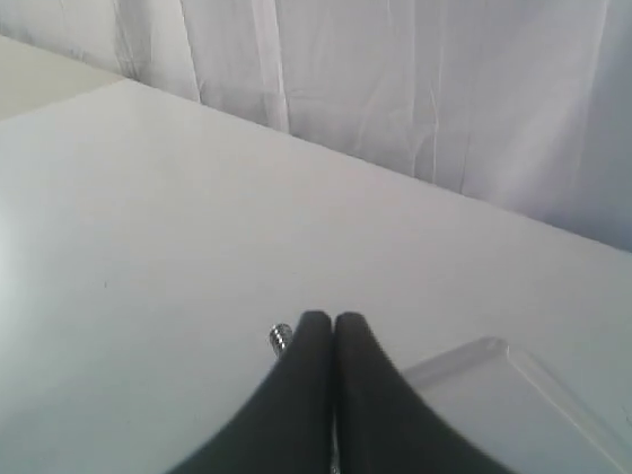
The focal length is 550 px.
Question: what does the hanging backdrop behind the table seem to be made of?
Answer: it looks like thin, wrinkled fabric or plastic sheeting.

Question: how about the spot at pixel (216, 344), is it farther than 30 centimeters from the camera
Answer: yes

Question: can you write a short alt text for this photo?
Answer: dark gripper fingers reach over a pale table with a clear tray and a slim object with a shiny ridged end.

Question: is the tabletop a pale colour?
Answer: yes, it's whitish

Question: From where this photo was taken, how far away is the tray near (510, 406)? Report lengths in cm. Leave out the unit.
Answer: 53.9

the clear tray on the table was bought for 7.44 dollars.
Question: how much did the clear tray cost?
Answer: the clear tray cost 7.44 dollars.

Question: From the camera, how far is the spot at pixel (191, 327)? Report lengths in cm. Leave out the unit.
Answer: 62.6

